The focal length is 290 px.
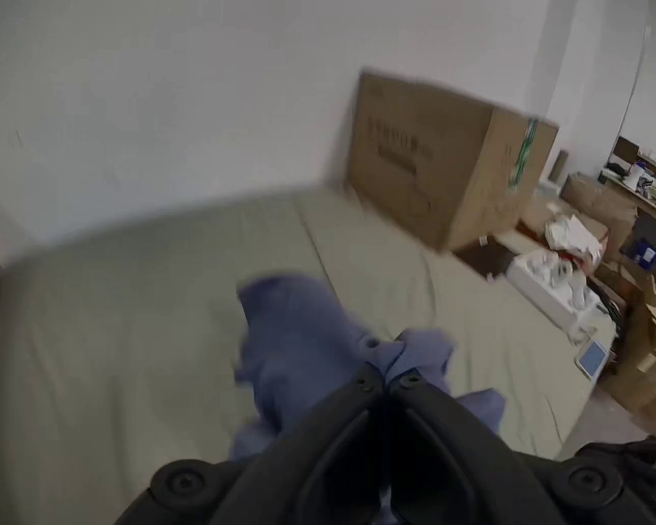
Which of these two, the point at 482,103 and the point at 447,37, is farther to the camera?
the point at 447,37

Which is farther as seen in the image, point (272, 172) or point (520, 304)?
point (272, 172)

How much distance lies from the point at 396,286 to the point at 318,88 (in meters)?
0.762

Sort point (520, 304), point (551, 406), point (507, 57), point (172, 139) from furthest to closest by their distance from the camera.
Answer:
point (507, 57)
point (172, 139)
point (520, 304)
point (551, 406)

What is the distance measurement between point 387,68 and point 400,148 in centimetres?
42.3

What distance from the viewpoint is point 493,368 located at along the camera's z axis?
51.8cm

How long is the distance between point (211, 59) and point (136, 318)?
73.4 centimetres

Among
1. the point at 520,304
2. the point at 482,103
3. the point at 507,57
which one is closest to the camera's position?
the point at 482,103

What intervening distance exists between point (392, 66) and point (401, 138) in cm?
42.1

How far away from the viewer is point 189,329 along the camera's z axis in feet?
1.650

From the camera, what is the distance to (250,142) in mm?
963

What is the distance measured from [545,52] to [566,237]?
1.451m

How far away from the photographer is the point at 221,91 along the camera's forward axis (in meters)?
0.786

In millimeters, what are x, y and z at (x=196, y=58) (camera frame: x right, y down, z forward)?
(-425, -587, 673)

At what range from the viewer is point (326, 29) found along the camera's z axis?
77.5 cm

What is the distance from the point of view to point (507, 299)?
686mm

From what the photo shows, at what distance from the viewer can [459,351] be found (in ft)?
1.789

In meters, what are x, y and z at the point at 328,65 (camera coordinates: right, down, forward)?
(-0.027, -0.695, 0.879)

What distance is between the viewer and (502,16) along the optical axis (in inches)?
36.44

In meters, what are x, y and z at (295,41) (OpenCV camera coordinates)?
(-0.142, -0.713, 0.768)

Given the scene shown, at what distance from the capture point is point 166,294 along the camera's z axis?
553 mm

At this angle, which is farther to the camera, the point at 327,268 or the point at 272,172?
the point at 272,172

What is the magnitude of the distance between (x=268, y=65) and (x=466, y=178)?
0.719 metres
